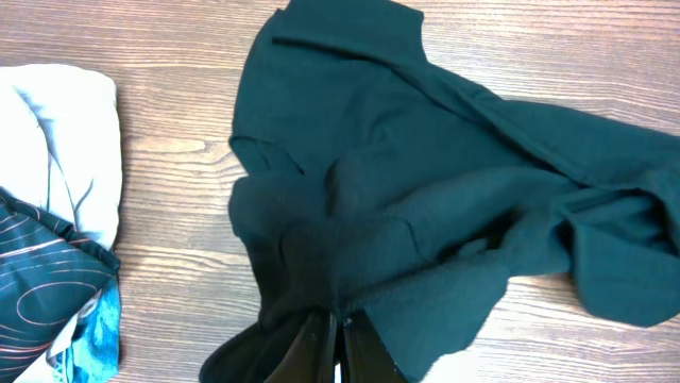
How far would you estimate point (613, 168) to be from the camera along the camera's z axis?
38.0 cm

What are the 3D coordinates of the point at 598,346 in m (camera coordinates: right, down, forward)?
(0.297, 0.177, 0.393)

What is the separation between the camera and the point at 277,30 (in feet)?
1.289

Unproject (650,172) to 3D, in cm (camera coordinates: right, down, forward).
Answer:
(33.4, -2.1, 36.8)

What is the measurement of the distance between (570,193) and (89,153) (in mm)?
499

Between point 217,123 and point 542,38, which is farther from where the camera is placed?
point 542,38

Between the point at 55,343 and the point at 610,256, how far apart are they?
54.8cm

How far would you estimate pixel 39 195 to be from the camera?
0.299 meters

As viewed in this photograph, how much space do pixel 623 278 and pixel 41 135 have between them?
59.3 cm

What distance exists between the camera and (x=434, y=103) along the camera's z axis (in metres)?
0.402

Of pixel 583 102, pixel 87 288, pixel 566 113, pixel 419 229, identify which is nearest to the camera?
pixel 87 288

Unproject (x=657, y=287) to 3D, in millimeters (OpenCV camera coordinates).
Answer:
(339, 102, 367)

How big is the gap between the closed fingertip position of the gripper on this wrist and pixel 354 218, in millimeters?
268

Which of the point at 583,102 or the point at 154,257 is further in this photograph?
the point at 583,102

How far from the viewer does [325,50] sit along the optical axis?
398 mm

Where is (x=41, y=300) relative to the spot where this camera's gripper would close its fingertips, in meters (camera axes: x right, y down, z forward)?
(-0.234, 0.051, 0.172)

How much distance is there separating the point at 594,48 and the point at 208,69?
1.568 feet

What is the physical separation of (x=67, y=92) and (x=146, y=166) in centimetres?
9.9

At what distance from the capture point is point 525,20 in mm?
430

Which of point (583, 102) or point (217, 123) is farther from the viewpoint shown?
point (583, 102)

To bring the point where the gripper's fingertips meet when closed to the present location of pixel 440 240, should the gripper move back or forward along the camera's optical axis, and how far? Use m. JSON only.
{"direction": "forward", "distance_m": 0.275}

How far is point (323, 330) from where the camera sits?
72 mm

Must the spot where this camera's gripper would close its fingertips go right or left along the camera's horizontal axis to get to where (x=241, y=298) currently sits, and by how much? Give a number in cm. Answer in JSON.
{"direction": "left", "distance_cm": 10.8}

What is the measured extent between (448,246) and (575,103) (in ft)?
0.806

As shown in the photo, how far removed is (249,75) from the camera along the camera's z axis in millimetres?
392

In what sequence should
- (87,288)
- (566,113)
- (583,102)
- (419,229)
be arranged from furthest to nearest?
(583,102)
(566,113)
(419,229)
(87,288)

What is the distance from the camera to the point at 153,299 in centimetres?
37.3
